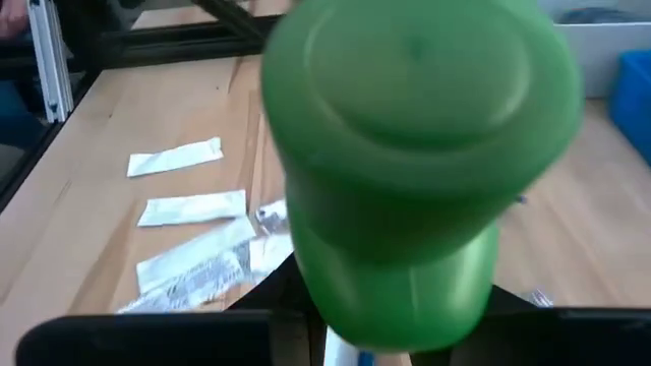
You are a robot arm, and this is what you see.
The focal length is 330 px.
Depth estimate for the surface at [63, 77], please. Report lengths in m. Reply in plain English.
The camera is separated from the surface at [63, 77] by 0.386 meters.

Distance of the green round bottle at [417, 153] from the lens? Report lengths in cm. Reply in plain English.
The green round bottle at [417, 153] sits 4.4 centimeters from the camera.

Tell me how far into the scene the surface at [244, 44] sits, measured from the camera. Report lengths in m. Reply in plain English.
From where the picture was taken, the surface at [244, 44] is about 0.438 meters away.

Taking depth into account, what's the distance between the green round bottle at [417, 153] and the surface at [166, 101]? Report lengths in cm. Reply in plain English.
The segment joining the green round bottle at [417, 153] and the surface at [166, 101] has a length of 41.5 centimeters.

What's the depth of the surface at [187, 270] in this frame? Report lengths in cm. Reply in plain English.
Seen from the camera, the surface at [187, 270] lies at a depth of 24.4 centimeters.

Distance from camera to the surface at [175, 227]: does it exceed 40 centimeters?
No

